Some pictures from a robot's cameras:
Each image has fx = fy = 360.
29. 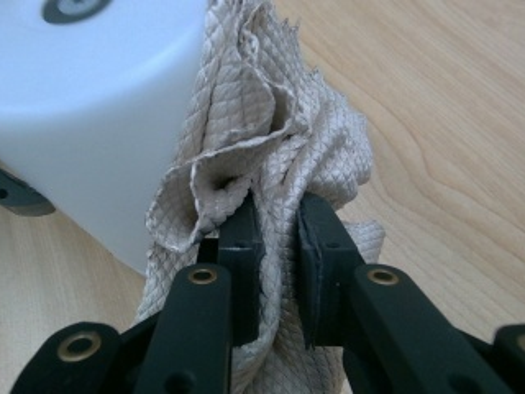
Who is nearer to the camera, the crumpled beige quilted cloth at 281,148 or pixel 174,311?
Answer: pixel 174,311
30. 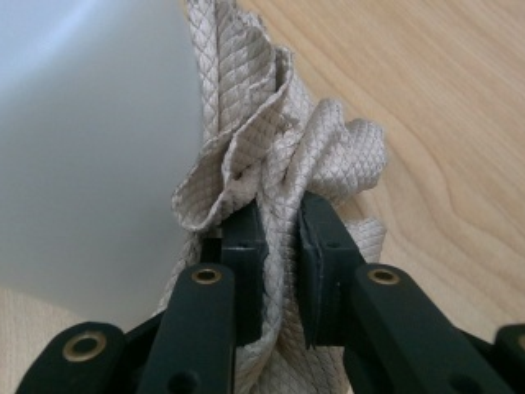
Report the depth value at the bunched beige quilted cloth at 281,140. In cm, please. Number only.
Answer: 9.8
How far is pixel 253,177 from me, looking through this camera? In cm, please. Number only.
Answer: 9.3
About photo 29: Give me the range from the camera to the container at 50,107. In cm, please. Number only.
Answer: 7.2
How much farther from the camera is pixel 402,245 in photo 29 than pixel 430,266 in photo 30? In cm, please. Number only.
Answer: 2.7
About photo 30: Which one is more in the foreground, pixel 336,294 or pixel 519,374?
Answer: pixel 519,374
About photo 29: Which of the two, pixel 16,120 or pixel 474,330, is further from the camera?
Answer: pixel 474,330
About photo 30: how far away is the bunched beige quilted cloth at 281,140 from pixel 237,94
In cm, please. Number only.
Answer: 1.8
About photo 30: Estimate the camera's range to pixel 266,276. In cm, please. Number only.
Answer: 8.3
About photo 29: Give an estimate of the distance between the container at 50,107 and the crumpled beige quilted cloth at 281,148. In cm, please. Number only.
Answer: 5.7
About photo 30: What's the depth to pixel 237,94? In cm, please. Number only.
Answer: 8.8
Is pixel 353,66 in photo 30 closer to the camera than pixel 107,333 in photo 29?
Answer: no
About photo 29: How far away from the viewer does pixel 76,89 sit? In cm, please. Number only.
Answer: 7.3
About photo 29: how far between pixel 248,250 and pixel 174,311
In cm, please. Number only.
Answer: 2.1
